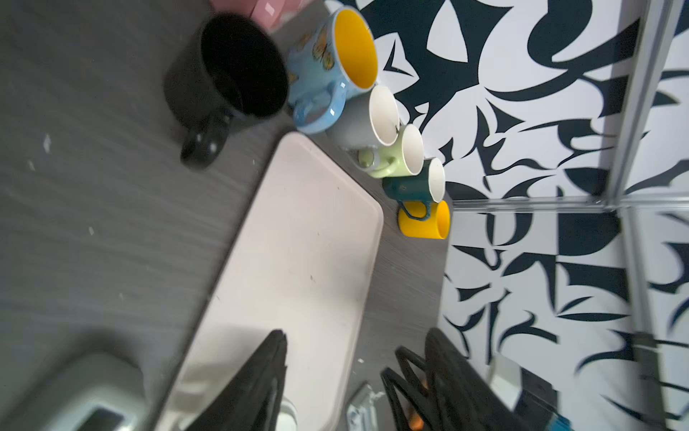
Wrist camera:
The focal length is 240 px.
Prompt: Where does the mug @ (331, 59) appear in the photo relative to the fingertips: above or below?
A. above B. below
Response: A

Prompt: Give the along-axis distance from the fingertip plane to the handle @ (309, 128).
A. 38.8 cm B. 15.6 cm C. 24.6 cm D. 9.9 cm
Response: C

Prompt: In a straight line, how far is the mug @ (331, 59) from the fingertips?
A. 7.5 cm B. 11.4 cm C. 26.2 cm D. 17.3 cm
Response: C

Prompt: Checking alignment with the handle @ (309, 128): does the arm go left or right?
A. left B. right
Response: A

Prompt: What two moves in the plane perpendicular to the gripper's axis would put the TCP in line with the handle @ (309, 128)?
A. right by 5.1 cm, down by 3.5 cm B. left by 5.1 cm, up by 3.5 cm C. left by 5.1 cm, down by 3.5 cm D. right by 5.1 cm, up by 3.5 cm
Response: B

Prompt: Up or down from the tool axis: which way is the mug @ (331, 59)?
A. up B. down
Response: A

